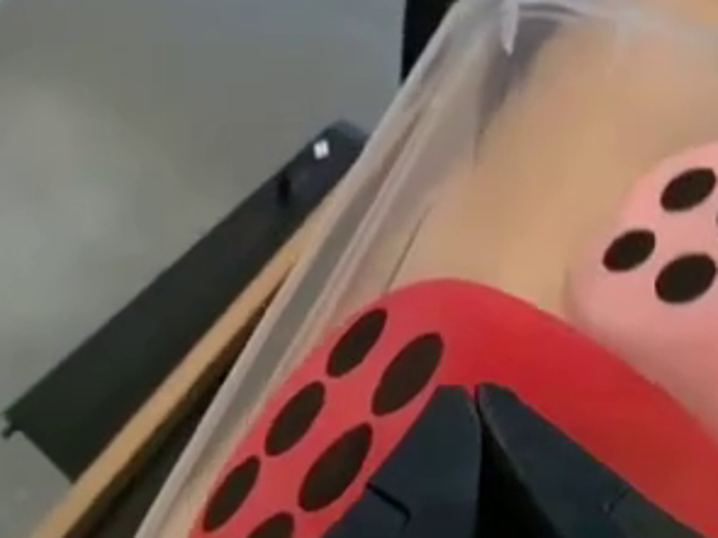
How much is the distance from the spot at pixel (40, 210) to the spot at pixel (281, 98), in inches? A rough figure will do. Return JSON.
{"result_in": 18}
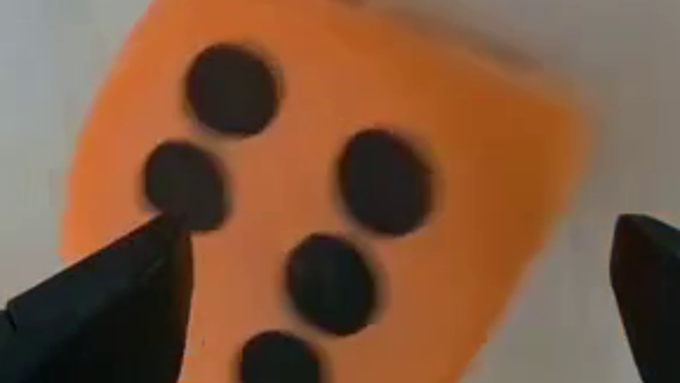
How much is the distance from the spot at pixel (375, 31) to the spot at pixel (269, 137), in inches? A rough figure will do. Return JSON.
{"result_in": 1}
